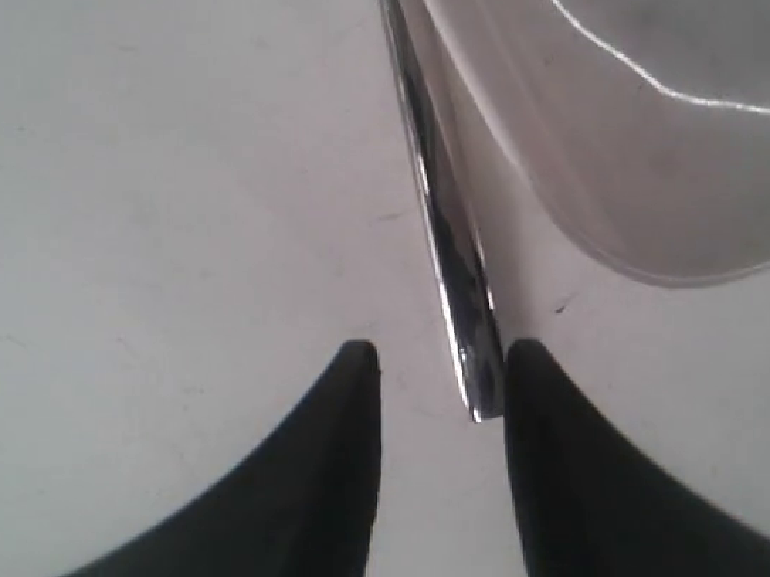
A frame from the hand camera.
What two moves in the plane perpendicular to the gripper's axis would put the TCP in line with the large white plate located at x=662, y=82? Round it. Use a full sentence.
It's 5 centimetres to the right and 4 centimetres up in the gripper's frame.
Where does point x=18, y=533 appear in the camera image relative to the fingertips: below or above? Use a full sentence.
Point x=18, y=533 appears below the fingertips in the camera image.
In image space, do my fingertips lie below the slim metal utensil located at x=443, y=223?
Yes.
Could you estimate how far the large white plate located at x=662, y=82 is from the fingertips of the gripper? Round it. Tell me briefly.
I estimate 8 centimetres.
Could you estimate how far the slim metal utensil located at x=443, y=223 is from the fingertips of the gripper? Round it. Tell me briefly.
I estimate 4 centimetres.
